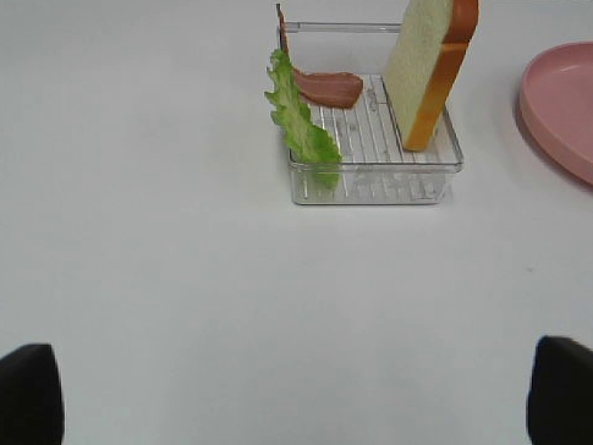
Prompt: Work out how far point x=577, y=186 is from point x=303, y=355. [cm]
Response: My estimate is 29.1 centimeters.

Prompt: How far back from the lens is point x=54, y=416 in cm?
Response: The camera is 11.6 centimeters from point x=54, y=416.

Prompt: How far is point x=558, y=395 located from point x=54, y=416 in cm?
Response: roughly 9.4 centimeters

